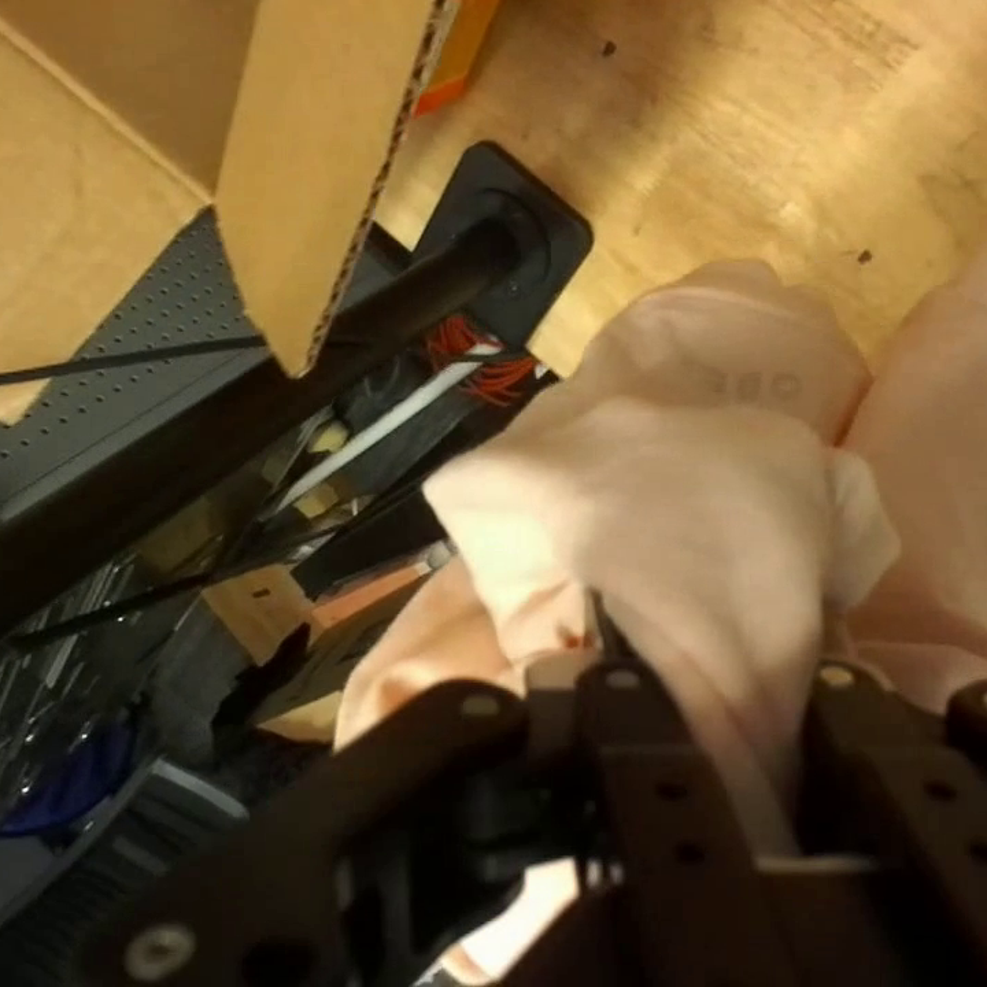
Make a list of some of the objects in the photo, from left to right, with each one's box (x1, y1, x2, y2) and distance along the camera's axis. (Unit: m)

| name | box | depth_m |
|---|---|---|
| cardboard box | [255, 565, 429, 743] | 1.267 |
| red wire bundle | [425, 315, 539, 407] | 1.654 |

